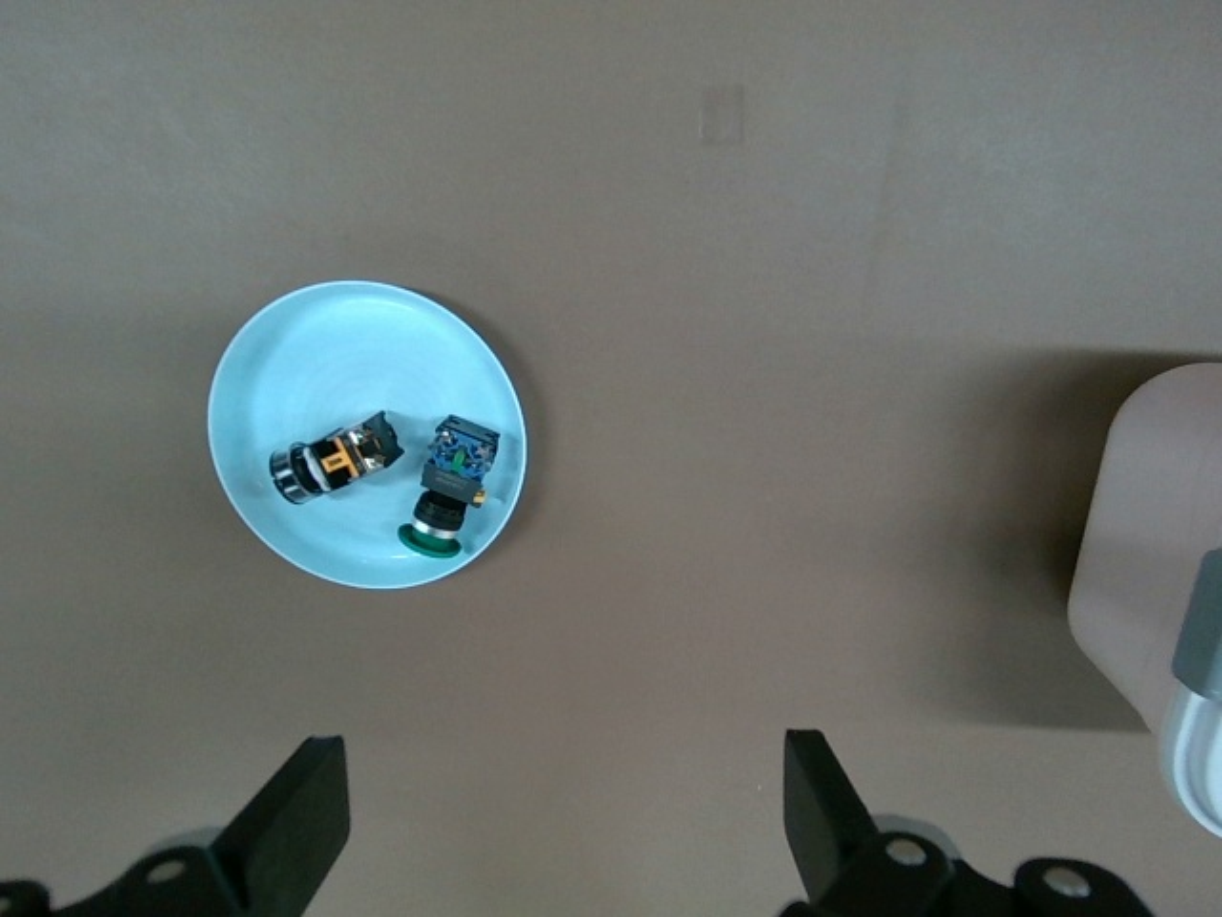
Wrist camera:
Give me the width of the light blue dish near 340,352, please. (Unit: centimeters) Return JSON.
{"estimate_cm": 18.5}

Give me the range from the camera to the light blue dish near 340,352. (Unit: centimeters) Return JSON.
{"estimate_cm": 43.2}

